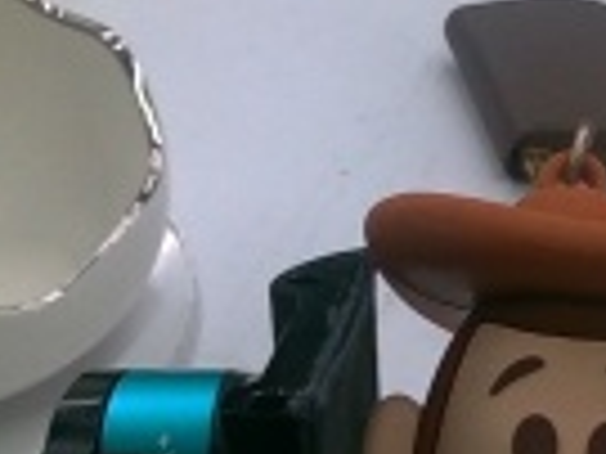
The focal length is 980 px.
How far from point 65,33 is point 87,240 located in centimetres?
6.4

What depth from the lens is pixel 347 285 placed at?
0.099 metres

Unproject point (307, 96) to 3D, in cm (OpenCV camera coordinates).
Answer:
(0.4, -5.7, 44.9)

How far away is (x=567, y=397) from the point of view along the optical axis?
3.20 inches

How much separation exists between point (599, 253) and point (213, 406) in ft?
0.117

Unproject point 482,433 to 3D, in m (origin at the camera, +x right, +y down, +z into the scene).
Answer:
(0.015, 0.018, 0.082)

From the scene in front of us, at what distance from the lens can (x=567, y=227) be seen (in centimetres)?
8.2

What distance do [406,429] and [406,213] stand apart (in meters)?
0.021

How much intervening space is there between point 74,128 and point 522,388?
267 millimetres

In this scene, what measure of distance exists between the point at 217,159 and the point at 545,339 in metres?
0.336

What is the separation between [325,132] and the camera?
1.403 ft

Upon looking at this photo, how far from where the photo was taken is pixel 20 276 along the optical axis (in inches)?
13.33

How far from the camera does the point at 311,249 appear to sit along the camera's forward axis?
1.221 ft

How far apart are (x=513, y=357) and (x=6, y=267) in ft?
0.918

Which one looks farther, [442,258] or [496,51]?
[496,51]

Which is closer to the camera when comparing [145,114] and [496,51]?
[145,114]

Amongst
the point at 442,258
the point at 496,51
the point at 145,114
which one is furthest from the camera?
the point at 496,51

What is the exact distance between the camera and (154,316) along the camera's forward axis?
1.086 feet

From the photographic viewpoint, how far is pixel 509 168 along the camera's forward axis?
1.291 ft

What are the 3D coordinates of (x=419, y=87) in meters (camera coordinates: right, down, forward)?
(0.055, -0.063, 0.453)

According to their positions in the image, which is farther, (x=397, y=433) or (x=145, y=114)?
(x=145, y=114)

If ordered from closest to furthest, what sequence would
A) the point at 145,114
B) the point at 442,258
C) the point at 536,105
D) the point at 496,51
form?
the point at 442,258 → the point at 145,114 → the point at 536,105 → the point at 496,51

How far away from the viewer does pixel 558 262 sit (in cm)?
8.2
